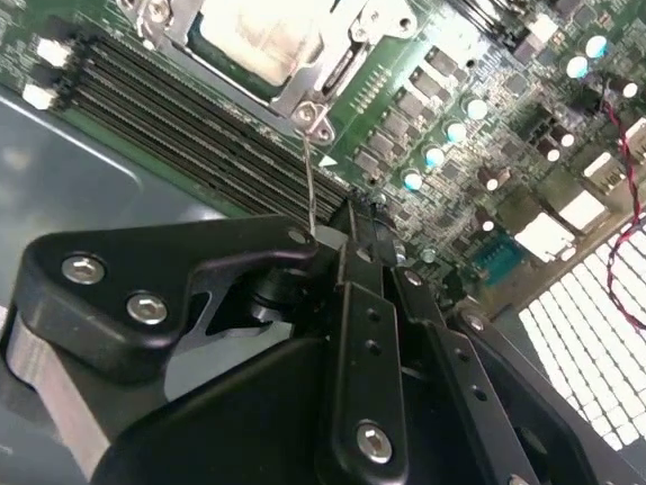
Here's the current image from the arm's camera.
The lowered cover @ (320, 68) has a depth from the camera of 0.181 m.
Going straight from the cpu @ (254, 25) to the lowered cover @ (320, 68) covers 0.030 m.
Between the spot at pixel (634, 388) and the spot at pixel (612, 138), the distance is 0.105 m.
Comparing the cpu @ (254, 25) and the spot at pixel (218, 143), the smaller distance from the camera belongs to the cpu @ (254, 25).
From the viewpoint of this photo, the spot at pixel (634, 388) is 0.146 m away.
